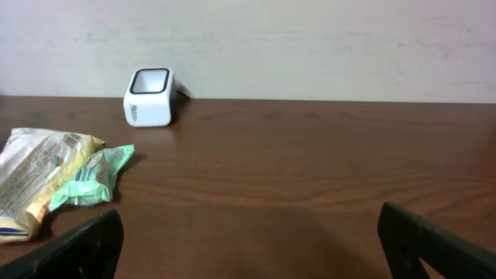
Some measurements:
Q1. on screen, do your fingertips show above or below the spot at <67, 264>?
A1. above

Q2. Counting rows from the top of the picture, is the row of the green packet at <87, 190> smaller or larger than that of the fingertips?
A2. smaller

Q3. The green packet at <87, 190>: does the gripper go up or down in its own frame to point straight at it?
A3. down

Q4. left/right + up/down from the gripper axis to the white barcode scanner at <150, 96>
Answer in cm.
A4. 18.1 centimetres to the left; 5.2 centimetres down

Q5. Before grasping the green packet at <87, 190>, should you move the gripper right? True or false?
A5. false

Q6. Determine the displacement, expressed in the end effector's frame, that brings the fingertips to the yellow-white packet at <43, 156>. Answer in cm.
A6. 27.0 centimetres to the left; 8.7 centimetres down; 21.7 centimetres forward

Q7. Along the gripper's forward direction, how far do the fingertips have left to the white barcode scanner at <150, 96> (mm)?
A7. approx. 388 millimetres

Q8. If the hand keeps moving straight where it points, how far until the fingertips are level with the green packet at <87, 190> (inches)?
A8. approx. 7.0 inches

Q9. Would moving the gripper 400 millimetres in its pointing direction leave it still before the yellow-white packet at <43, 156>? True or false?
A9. false

